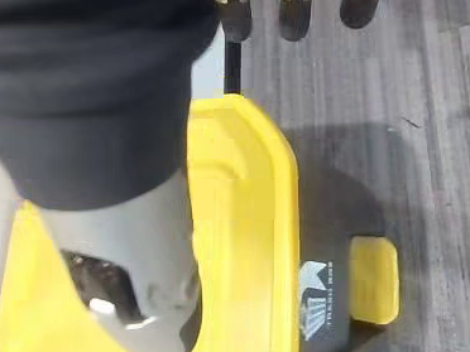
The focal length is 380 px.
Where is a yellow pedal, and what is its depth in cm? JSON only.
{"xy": [373, 254], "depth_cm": 58.0}
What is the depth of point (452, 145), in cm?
59.9
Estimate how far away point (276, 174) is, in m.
0.28
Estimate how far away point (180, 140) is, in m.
0.06
